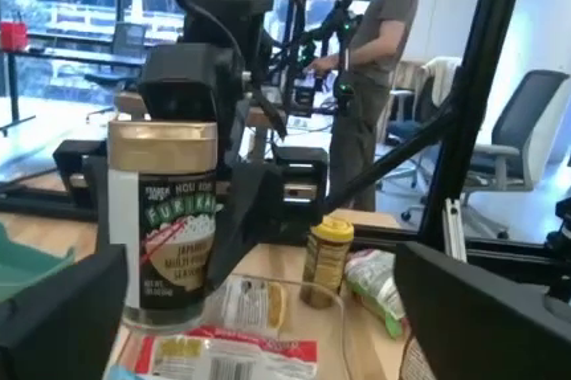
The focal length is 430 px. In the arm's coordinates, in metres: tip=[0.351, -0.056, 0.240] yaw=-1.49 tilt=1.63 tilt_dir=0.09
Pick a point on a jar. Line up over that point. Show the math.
Jar: at (163, 217)
Spot straight below the gripper: below the image
Offset right in the image ≈ -0.040 m
Offset up in the image ≈ 0.101 m
Image right, in the arm's axes = (cos(yaw), sin(yaw)) = (cos(-1.49), sin(-1.49)) = (0.081, -0.997)
Image up, in the arm's axes = (-sin(yaw), cos(yaw)) = (0.997, 0.081)
Move = offset right × image right + offset up × image up = -0.040 × (0.081, -0.997) + 0.101 × (0.997, 0.081) = (0.097, 0.048) m
Target = tip + move = (0.351, -0.056) + (0.097, 0.048) = (0.448, -0.008) m
Length of the move = √(0.097² + 0.048²) = 0.108 m
Lined up to begin with (within 0.02 m)? 0.108 ≥ 0.02, so no
